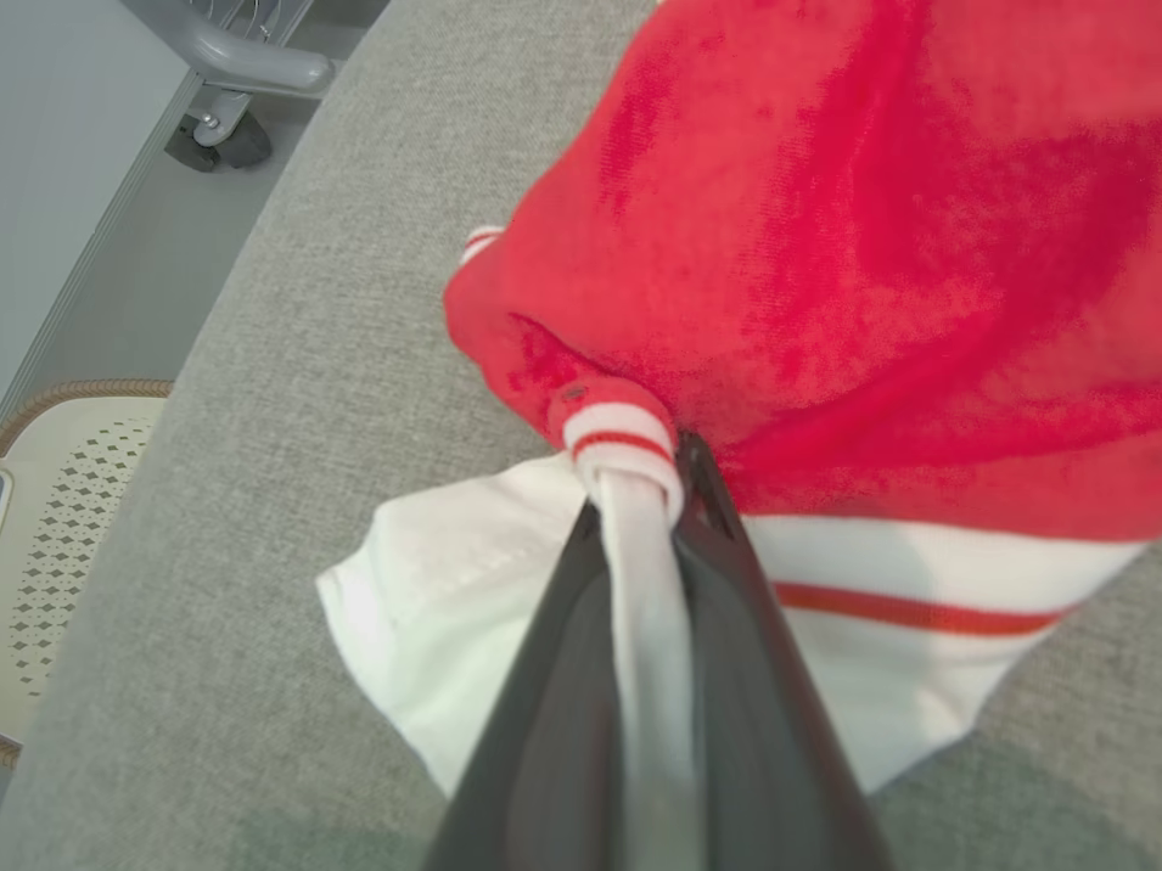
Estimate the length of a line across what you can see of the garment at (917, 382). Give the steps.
Actual size ≈ 10.6 cm
Endpoints: (615, 74), (1110, 580)
Size in the image = √((1110 - 615)² + (580 - 74)²) = 708 px
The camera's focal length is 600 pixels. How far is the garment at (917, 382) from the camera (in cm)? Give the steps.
Distance from the camera = focal length · actual size / size in the image = 600 · 10.6 / 708 = 9.0 cm
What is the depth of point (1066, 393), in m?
0.084
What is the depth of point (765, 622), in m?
0.066
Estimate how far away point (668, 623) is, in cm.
7.3
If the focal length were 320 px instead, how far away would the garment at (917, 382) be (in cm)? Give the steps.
Distance from the camera = focal length · actual size / size in the image = 320 · 10.6 / 708 = 4.8 cm
